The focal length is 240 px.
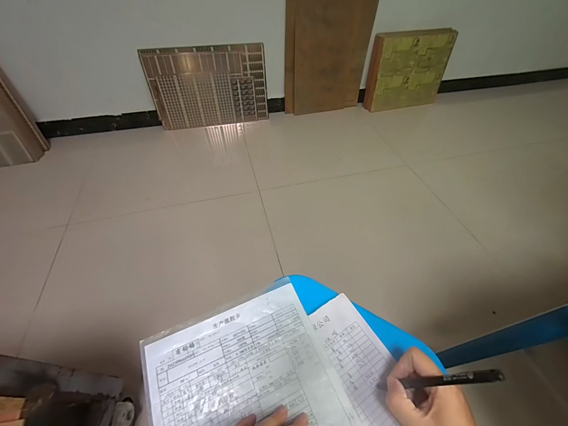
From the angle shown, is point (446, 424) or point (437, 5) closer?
point (446, 424)

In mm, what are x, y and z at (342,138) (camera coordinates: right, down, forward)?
(331, -420, 1355)

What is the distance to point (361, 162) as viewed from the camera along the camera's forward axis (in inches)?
48.62

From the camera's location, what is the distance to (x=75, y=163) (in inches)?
44.72

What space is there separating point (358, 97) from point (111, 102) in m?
1.47

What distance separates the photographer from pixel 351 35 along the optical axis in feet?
4.25

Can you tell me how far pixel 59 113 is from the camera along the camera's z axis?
124.2 cm

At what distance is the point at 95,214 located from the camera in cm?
110.1

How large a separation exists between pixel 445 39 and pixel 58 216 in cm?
216.0

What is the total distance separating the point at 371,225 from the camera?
1091 mm

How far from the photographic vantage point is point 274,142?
53.00 inches

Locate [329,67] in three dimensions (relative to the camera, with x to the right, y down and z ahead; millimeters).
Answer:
(260, -833, 1366)

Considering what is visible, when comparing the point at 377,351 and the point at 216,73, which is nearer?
the point at 377,351

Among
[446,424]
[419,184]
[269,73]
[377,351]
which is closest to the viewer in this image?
[446,424]

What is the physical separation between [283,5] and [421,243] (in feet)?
4.14

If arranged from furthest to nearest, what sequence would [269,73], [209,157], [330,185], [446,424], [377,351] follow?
1. [209,157]
2. [269,73]
3. [330,185]
4. [377,351]
5. [446,424]

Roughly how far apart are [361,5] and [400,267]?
51.05 inches

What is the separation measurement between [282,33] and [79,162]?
3.899 feet

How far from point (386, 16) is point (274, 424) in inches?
87.42

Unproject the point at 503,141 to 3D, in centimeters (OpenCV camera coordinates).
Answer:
(140.1, -45.9, 153.2)

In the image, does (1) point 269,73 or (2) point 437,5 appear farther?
(2) point 437,5

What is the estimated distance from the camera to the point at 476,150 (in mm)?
1580

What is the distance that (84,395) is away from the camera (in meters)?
0.41
